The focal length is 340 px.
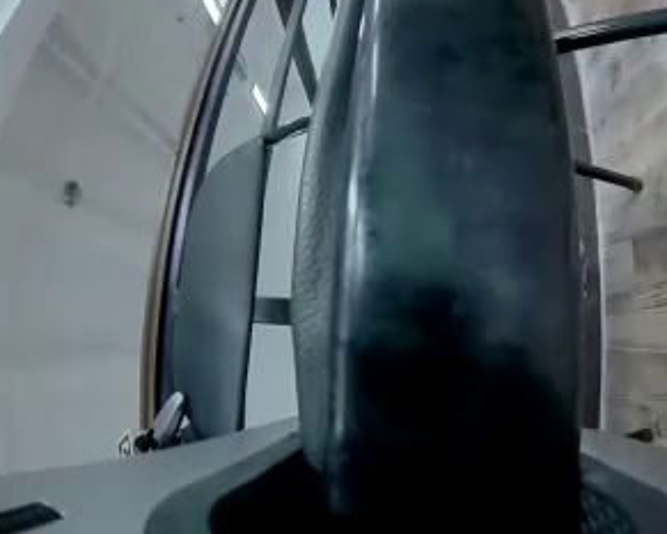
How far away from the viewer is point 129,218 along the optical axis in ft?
13.116

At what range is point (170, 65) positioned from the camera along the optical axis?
3959 millimetres

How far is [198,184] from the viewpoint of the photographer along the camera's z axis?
0.893 metres

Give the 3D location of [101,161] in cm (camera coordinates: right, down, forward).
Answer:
(-249.6, -105.8, 343.2)

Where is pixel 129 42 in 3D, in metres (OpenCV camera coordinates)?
(-2.323, -2.330, 3.234)

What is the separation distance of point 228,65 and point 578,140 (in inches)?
38.12

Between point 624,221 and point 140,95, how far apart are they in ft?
15.009

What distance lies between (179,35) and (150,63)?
69.3 cm

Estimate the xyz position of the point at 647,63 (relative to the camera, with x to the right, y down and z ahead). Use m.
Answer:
(0.543, -0.372, 0.395)

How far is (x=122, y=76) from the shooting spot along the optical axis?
3290 millimetres

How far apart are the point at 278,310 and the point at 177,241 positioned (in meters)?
0.306

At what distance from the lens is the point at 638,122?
44.2cm

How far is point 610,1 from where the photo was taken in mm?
471

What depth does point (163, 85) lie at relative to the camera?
12.944 ft

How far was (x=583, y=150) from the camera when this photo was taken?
62.0 cm

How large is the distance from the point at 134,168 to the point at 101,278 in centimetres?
128.7

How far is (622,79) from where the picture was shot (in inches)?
18.70

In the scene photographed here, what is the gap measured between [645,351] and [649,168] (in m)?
0.325
